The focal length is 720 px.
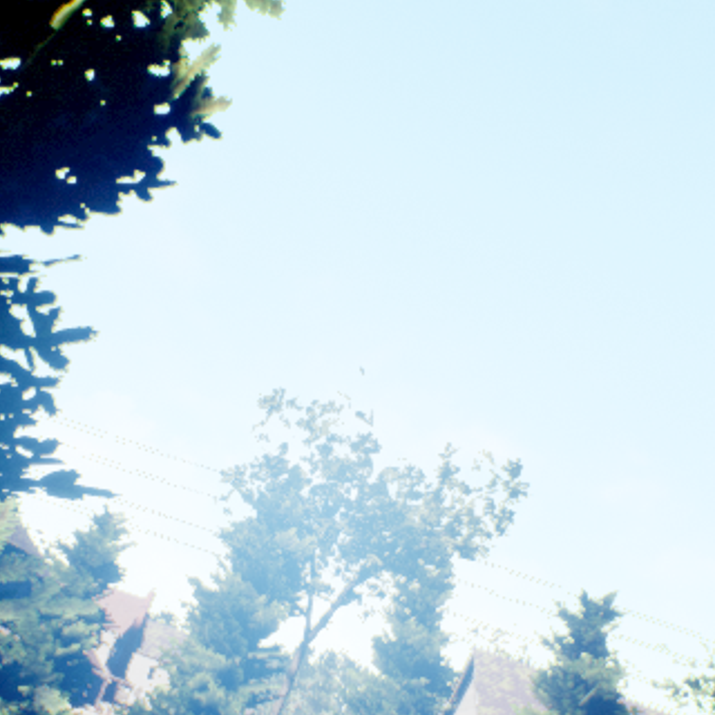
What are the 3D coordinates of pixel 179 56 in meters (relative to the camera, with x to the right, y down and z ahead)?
(-0.85, -1.37, 3.64)

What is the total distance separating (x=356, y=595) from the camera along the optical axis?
147ft

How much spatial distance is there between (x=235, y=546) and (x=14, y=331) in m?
20.5

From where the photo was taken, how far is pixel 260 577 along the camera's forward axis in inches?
872

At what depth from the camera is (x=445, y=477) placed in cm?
4002

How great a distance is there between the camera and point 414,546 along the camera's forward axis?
1634 inches

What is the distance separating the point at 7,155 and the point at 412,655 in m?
20.9

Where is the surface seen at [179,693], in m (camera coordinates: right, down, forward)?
(-5.26, 9.91, 19.40)

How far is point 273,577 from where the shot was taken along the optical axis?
69.5 ft

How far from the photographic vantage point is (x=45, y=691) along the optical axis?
19439mm

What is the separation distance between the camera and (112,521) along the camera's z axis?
23542 millimetres

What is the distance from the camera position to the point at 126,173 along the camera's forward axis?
3.94 metres

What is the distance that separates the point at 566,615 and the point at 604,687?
2450 millimetres

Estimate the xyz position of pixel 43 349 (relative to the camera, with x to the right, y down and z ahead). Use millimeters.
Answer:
(-1492, -14, 3376)

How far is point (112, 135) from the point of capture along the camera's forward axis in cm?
379
